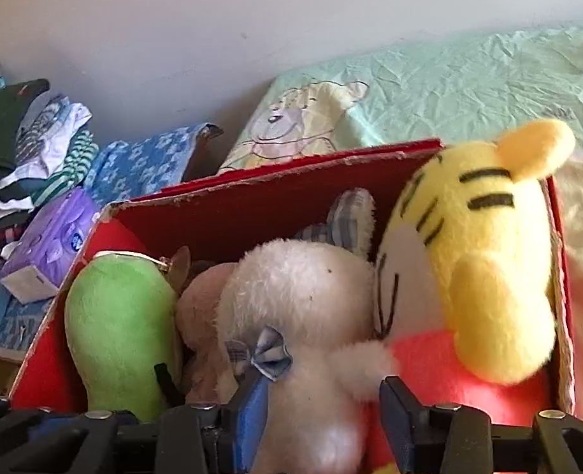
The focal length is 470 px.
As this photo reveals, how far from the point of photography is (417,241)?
178mm

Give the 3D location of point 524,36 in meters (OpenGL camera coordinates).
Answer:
(0.291, 0.261, -0.518)

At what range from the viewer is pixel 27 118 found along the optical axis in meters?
0.672

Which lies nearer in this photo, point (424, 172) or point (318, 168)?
point (424, 172)

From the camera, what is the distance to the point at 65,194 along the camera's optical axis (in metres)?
0.635

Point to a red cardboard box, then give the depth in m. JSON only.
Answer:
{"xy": [260, 198], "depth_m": 0.293}

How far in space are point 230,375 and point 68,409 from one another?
0.468ft

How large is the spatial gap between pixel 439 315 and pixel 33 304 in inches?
23.10

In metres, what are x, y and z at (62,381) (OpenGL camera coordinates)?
(-0.154, -0.093, -0.280)

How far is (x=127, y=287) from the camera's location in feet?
0.863

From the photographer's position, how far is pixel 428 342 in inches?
6.51

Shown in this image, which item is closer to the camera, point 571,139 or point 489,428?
point 489,428

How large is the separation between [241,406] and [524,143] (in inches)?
5.55

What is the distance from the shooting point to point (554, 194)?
0.184 metres

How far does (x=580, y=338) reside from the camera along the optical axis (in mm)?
255

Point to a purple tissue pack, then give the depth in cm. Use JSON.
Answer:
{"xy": [50, 243], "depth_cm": 56.8}

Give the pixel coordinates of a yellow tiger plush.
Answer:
[483,249]

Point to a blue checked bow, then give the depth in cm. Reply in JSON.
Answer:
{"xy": [272, 354], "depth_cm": 19.4}

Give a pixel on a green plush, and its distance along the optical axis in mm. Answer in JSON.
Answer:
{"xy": [120, 326], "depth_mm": 255}

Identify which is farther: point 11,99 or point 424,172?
point 11,99

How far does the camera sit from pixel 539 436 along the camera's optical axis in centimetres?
7.4

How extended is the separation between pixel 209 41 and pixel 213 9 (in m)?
0.058
